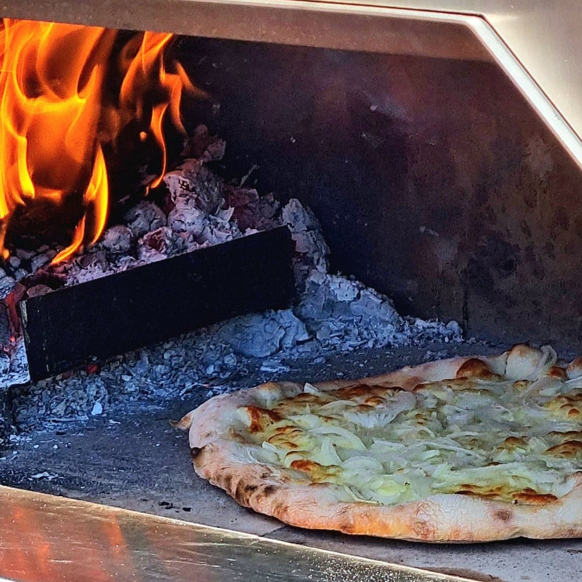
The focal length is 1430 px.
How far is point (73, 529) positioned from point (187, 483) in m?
0.35

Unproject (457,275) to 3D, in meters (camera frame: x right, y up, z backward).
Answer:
(0.38, 0.04, -3.26)

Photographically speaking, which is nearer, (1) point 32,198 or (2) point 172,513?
(2) point 172,513

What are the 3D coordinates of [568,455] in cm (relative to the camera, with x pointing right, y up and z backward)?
(47, -28, -243)

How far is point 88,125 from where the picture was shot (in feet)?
10.3

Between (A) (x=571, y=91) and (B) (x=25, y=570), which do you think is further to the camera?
(B) (x=25, y=570)

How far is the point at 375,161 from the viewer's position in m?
3.30

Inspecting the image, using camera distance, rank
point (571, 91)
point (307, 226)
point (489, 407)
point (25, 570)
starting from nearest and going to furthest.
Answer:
point (571, 91)
point (25, 570)
point (489, 407)
point (307, 226)

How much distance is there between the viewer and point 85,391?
2.85 meters

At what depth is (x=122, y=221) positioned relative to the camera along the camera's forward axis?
3.14m

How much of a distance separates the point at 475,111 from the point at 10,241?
104 cm

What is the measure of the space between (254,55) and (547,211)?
2.57ft

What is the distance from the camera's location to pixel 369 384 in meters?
2.88

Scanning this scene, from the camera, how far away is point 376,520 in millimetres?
2163

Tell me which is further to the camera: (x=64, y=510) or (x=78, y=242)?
(x=78, y=242)

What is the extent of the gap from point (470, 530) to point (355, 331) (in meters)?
1.17

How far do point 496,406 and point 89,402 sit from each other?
2.62 feet

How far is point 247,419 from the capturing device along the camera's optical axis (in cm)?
261

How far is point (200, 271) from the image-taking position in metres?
2.99

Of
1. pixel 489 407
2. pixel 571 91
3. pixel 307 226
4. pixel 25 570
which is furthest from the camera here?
pixel 307 226

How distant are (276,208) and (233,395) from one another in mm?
772

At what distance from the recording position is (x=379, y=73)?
3.23 meters

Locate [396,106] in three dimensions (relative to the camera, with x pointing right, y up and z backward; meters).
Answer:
(0.24, 0.42, -3.25)
